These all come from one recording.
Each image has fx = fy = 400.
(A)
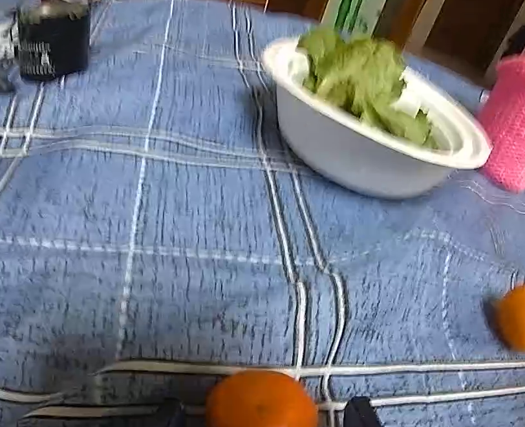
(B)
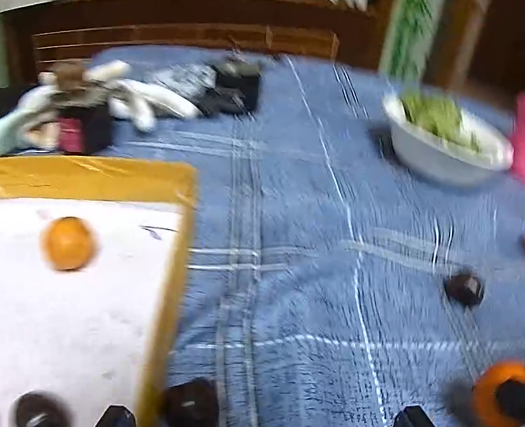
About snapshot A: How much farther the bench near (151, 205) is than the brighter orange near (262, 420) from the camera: 3.3 inches.
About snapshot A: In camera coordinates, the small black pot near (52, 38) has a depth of 9.4 inches.
